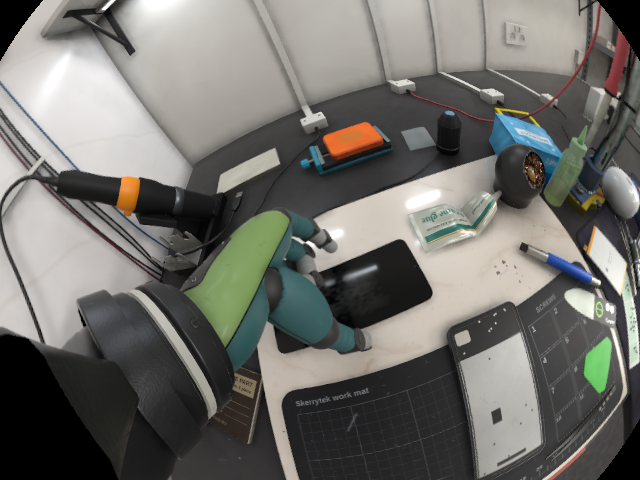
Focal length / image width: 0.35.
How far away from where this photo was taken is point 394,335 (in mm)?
176

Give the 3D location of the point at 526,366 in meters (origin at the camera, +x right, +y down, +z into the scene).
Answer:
(0.179, 0.110, 0.108)

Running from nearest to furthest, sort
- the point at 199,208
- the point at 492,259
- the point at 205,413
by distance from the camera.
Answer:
1. the point at 205,413
2. the point at 492,259
3. the point at 199,208

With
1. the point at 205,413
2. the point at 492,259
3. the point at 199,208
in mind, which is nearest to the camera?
the point at 205,413

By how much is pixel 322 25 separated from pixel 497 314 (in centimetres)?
61.4

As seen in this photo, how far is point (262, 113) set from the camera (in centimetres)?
49.9

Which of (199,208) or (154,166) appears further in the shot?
(154,166)

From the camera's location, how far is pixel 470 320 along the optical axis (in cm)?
15.2

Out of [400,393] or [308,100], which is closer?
[400,393]

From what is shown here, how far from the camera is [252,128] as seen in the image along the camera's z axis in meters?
0.526

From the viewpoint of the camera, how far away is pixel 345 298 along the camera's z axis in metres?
0.207

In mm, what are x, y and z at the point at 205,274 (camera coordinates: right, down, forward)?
(-48, 15, 84)

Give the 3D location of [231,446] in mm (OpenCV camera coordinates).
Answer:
(-98, 229, 154)

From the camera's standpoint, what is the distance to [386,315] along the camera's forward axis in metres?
0.186

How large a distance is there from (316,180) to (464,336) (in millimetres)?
282

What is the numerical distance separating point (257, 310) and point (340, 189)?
0.248 metres

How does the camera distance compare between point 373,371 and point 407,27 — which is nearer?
point 373,371

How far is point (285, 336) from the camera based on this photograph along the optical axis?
0.667ft

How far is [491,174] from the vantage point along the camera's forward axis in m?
0.228

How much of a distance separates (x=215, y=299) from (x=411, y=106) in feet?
1.613

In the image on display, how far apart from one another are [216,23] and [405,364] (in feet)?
2.187

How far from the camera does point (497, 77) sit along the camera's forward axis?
1.294 ft

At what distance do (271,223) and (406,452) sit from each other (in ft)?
0.687
